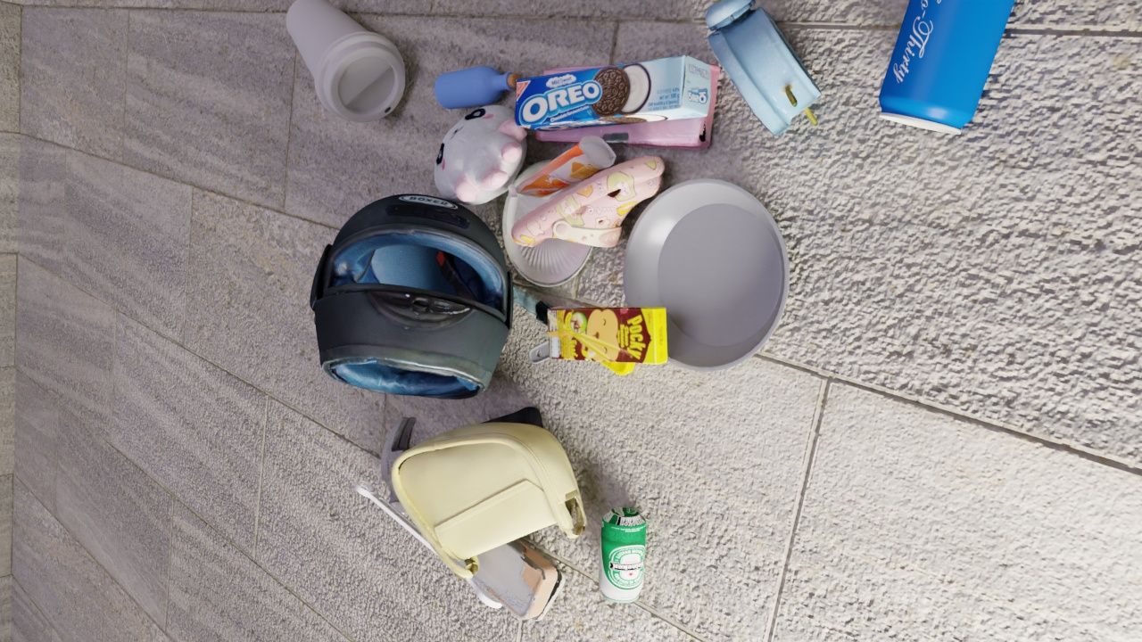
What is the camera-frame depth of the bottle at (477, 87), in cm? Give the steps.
Edge pixels: (434, 92), (520, 76)
Actual size across the view ≈ 11.4 cm
Size in the image = √((520 - 434)² + (92 - 76)²) = 87 px
Focal length ≈ 820 px
Depth = focal length × actual size / size in the image = 820 × 11.4 / 87 = 107.4 cm
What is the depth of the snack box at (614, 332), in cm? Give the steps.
Edge pixels: (547, 335), (667, 335)
Actual size across the view ≈ 13.3 cm
Size in the image = 667 - 547 = 120 px
Depth = focal length × actual size / size in the image = 820 × 13.3 / 120 = 90.9 cm
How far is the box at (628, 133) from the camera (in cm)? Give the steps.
Edge pixels: (538, 140), (722, 70)
Actual size across the view ≈ 22.3 cm
Size in the image = √((722 - 538)² + (140 - 70)²) = 197 px
Depth = focal length × actual size / size in the image = 820 × 22.3 / 197 = 92.8 cm
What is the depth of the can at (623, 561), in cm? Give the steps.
Edge pixels: (624, 507), (620, 603)
Actual size across the view ≈ 11.2 cm
Size in the image = √((624 - 620)² + (603 - 507)²) = 96 px
Depth = focal length × actual size / size in the image = 820 × 11.2 / 96 = 95.7 cm
